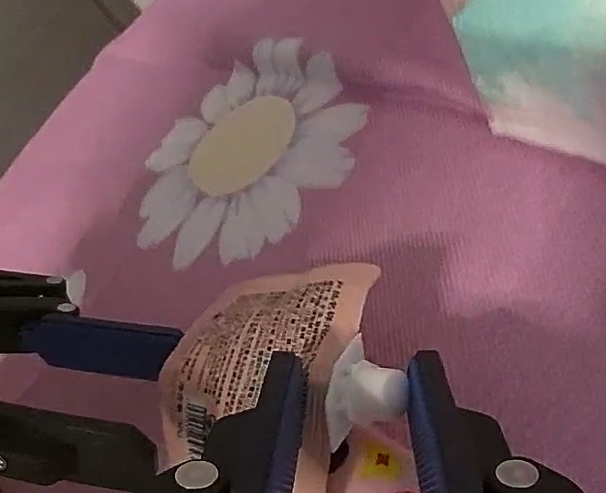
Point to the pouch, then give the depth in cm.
column 261, row 322, 14.8 centimeters
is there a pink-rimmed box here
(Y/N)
N
